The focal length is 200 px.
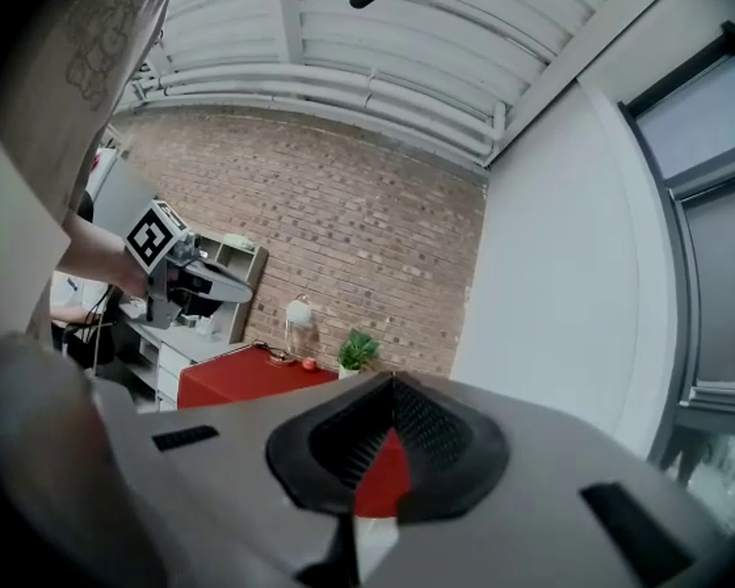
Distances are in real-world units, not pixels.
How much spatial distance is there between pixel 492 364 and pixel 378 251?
0.972 meters

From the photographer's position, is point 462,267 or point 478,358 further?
point 462,267

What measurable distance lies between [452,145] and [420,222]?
71.8 cm

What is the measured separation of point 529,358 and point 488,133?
1.423m

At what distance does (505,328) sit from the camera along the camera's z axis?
2.912ft

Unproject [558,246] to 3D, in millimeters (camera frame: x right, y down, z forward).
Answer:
(854, -202, 642)

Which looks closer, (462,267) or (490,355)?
(490,355)

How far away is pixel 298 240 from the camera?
50.41 inches

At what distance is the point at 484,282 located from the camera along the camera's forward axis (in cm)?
118.9

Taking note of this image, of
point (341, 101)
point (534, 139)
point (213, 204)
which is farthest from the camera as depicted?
point (213, 204)

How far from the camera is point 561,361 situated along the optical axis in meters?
0.526

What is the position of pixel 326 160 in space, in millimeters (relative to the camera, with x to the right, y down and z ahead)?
(-338, -1009, 1328)

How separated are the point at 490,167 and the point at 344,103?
4.616 feet

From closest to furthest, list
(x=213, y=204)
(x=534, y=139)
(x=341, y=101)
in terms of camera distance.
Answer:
(x=534, y=139)
(x=341, y=101)
(x=213, y=204)

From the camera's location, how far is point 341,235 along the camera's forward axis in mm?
1299

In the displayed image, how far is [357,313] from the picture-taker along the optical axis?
1278 millimetres

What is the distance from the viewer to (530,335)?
2.337 ft

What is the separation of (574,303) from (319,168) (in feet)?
5.625

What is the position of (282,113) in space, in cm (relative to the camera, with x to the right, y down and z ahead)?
(-81.7, -159.8, 133.7)

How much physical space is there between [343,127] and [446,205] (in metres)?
1.102

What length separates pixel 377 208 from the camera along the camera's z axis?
1.326m

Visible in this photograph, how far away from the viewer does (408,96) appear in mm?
925
